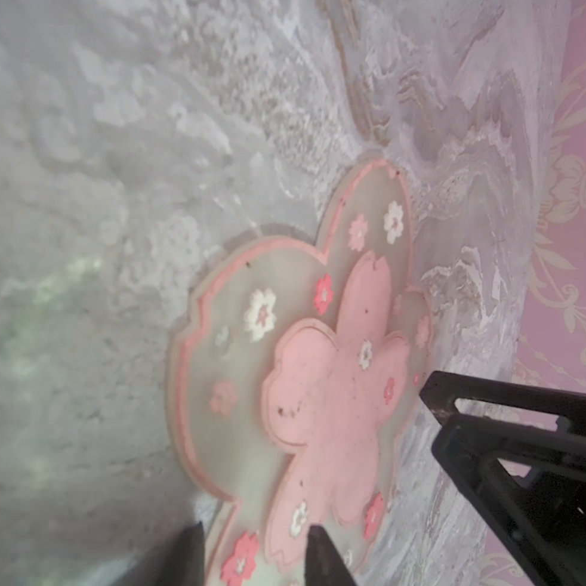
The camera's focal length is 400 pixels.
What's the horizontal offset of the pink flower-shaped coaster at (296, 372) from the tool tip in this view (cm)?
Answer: right 1.3 cm
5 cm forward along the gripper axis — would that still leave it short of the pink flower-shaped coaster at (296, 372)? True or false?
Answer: false
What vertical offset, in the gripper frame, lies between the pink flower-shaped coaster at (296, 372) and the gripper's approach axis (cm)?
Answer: up 2.2 cm
